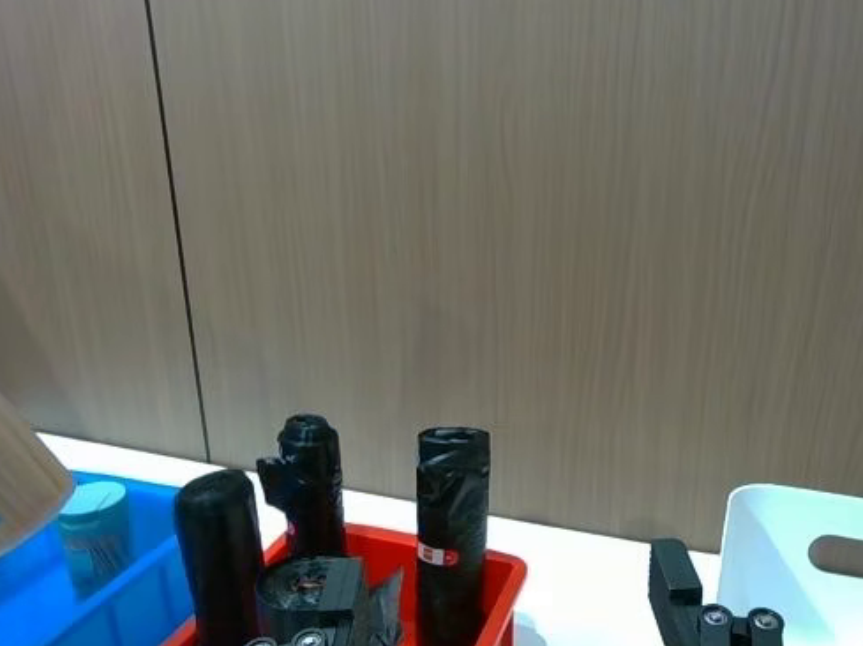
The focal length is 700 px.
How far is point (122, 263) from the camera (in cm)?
69.7
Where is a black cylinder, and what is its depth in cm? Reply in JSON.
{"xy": [450, 452], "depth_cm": 41.8}
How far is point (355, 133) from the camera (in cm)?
58.5
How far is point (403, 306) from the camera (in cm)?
62.0
